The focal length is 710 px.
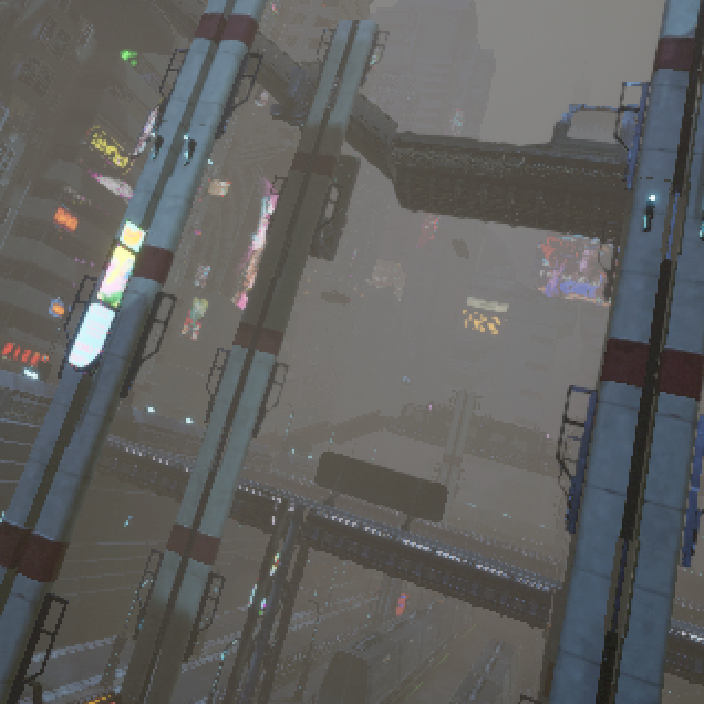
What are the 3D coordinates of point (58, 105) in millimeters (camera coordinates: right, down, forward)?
(-21409, -18059, 48439)

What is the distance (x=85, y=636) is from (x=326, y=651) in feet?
66.5

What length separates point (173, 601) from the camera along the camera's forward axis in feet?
102

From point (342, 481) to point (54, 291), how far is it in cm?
2447

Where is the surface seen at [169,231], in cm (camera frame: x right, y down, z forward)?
(-594, -401, 2233)

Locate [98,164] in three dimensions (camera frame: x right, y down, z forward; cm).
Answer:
(-1888, -1405, 5025)

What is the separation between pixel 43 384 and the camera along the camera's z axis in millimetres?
38294

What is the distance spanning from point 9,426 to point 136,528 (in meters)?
16.1

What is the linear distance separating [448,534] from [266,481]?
17072 mm

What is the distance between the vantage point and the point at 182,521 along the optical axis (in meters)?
31.6

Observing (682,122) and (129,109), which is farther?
(129,109)

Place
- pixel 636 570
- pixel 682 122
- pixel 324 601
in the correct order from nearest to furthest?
pixel 636 570
pixel 682 122
pixel 324 601

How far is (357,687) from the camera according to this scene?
43035 mm

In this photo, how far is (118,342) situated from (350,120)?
1936 cm

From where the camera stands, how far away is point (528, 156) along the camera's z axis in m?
32.1

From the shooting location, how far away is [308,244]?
3318cm

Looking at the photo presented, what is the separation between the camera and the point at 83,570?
44493 mm

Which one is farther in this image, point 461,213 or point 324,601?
point 324,601

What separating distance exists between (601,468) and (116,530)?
37.2 meters

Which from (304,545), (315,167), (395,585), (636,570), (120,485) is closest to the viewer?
(636,570)

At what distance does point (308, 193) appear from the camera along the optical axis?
33531 millimetres

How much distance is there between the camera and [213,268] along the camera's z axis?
74.0 meters

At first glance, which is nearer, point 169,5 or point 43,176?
point 169,5
